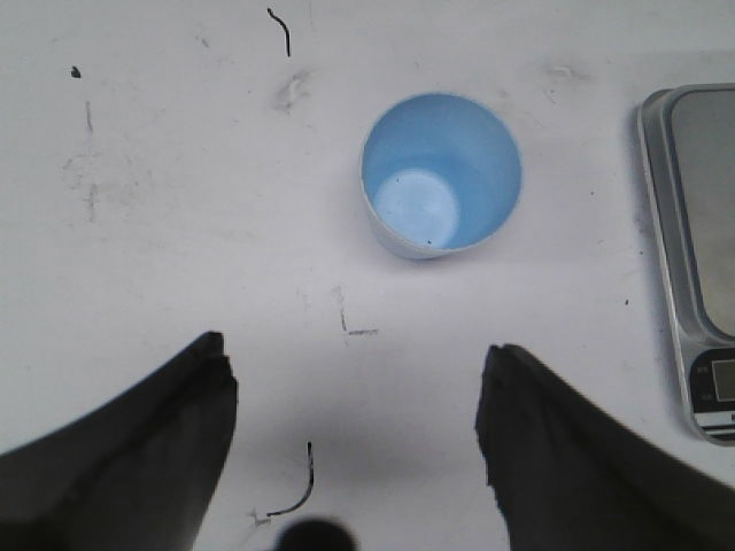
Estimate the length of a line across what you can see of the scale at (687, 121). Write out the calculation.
Real span: about 18.4 cm
Opposite edges: (686, 86), (686, 418)
Span in pixels = 418 - 86 = 332 px
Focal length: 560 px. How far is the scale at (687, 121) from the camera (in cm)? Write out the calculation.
Depth = focal length * real span / span in pixels = 560 * 18.4 / 332 = 31.0 cm
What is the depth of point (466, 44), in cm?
36.1
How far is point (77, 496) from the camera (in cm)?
6.3
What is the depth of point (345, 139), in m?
0.343
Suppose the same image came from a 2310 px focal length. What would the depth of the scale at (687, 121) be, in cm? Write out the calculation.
Depth = focal length * real span / span in pixels = 2310 * 18.4 / 332 = 128.0 cm
